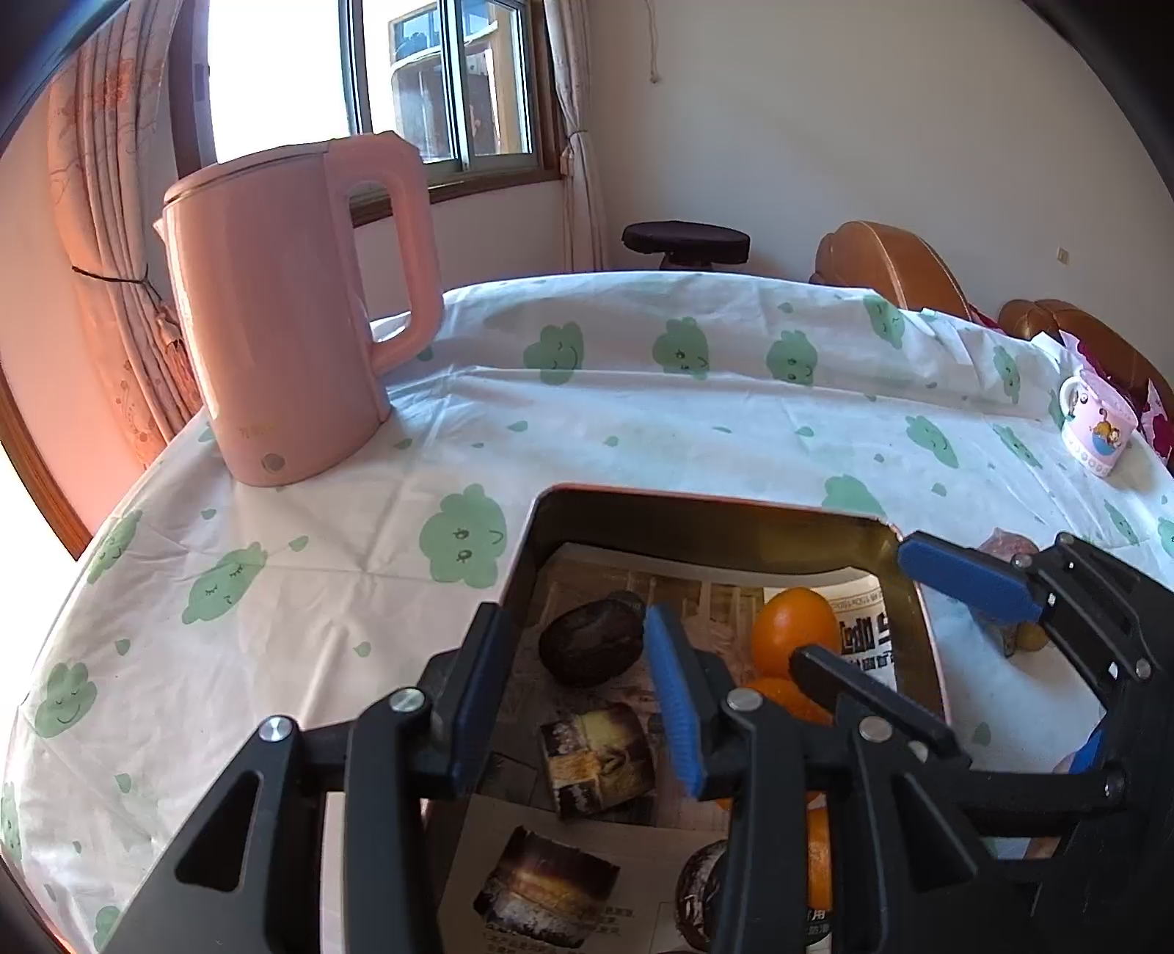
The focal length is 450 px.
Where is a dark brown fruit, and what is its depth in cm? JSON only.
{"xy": [591, 646], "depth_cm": 14.4}
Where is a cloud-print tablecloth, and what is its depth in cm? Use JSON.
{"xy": [660, 410], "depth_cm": 28.4}
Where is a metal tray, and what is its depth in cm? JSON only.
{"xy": [704, 522], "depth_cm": 17.1}
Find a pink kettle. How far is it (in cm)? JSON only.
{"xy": [293, 308], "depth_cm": 20.9}
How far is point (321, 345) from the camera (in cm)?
23.4
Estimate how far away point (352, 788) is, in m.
0.050
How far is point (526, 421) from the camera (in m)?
0.286
